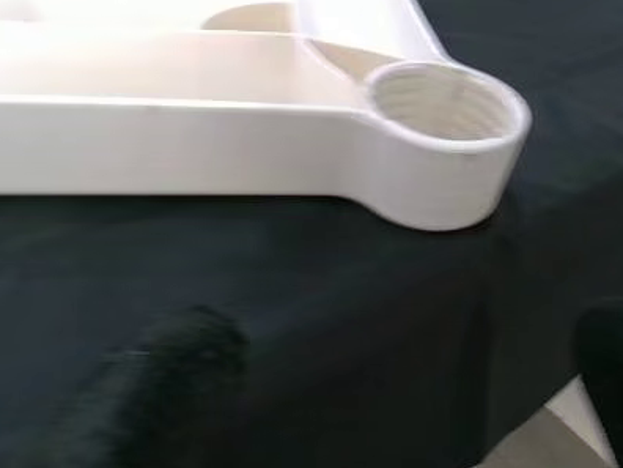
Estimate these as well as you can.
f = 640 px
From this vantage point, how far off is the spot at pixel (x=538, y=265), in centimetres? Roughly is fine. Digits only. 28
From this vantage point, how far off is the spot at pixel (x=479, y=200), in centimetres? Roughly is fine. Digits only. 25
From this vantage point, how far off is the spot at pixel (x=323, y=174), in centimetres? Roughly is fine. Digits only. 25
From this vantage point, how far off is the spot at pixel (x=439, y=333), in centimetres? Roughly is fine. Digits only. 26
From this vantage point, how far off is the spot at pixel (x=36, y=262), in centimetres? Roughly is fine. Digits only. 25
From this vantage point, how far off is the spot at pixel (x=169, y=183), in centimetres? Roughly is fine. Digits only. 26
